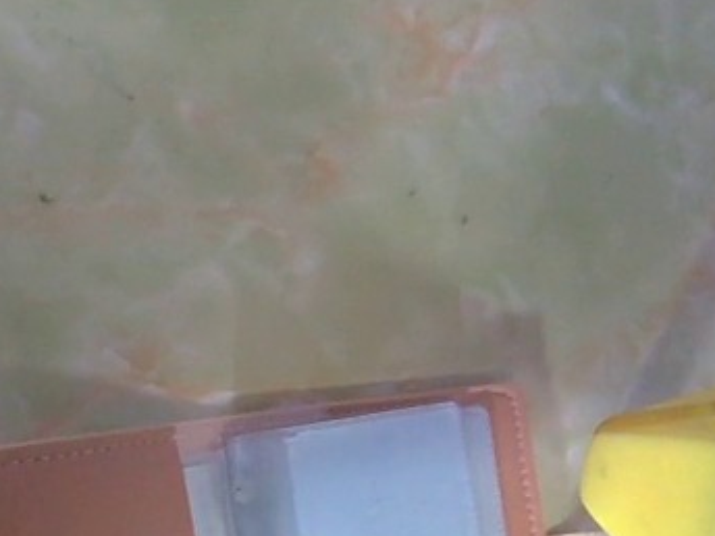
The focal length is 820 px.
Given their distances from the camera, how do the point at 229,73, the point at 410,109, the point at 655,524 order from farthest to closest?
1. the point at 410,109
2. the point at 229,73
3. the point at 655,524

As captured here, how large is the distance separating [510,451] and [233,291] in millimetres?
85

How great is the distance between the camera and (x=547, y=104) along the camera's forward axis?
24.4cm

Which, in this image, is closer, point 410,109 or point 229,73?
point 229,73

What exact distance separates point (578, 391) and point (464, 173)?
0.224ft

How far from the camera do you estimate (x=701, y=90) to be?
0.282 meters

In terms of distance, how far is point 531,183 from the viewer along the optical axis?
23.5cm

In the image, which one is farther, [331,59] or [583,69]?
[583,69]

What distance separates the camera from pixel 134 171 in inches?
6.93

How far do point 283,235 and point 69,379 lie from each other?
2.35 inches

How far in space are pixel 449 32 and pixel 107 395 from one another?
13.5 centimetres

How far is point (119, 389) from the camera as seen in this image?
0.165m

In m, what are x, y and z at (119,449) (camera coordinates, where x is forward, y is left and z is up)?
(0.162, 0.049, -0.037)

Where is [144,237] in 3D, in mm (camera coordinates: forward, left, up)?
(174, 46, 6)

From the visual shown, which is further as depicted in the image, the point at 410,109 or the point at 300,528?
the point at 410,109

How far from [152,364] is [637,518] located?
0.099 m

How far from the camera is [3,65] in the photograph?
166 mm

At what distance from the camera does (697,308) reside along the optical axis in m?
0.261

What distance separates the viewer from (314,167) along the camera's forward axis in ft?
0.656

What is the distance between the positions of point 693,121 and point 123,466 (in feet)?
0.697

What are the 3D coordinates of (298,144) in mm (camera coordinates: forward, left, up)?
(199, 15, 29)

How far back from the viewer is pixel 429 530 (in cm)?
18.9

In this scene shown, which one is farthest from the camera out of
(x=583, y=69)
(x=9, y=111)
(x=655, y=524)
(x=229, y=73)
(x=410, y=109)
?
(x=583, y=69)
